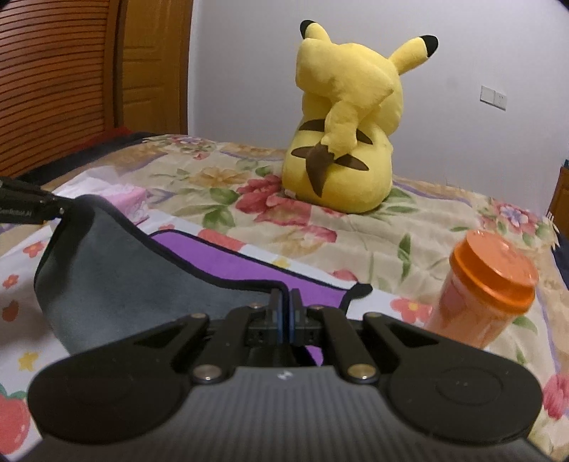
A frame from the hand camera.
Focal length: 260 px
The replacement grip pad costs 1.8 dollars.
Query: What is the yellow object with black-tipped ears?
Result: It is a Pikachu plush toy.
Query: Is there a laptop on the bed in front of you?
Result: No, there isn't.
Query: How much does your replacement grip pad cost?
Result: 1.8 dollars
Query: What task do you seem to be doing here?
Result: I seem to be handling or folding a dark grey cloth on a bed.
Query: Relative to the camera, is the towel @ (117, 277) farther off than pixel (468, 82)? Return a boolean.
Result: False
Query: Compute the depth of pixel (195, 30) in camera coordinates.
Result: Approx. 138.5 cm
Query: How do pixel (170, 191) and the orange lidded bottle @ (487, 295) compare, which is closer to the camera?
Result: The orange lidded bottle @ (487, 295)
